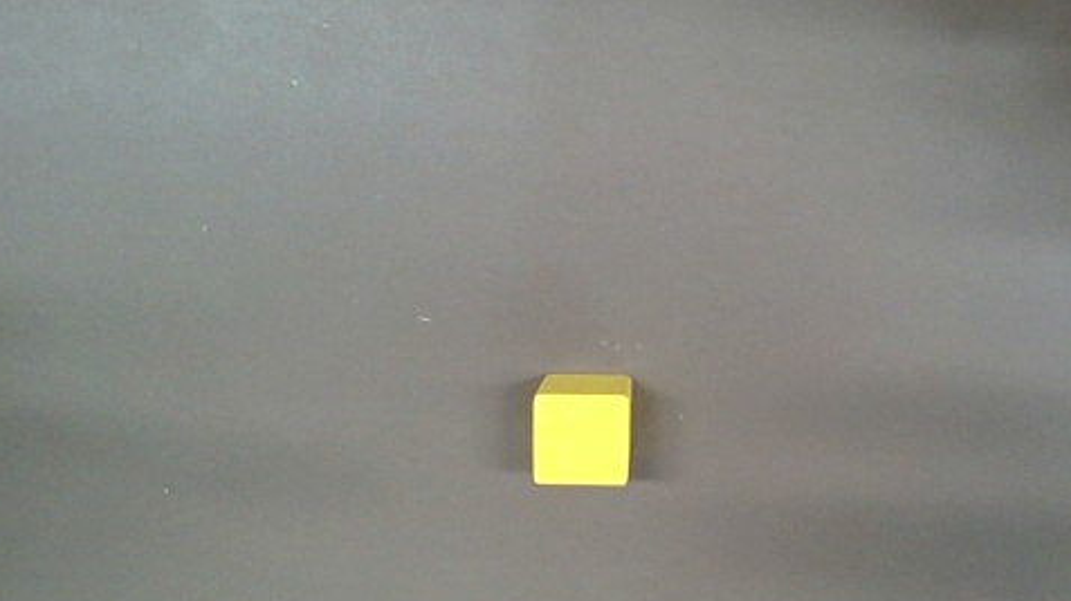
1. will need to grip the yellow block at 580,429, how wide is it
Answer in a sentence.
A grasp on the yellow block at 580,429 requires a jaw opening of about 5.2 centimeters.
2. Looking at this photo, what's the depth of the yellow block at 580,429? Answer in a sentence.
From where the picture was taken, the yellow block at 580,429 is about 44.8 centimeters away.
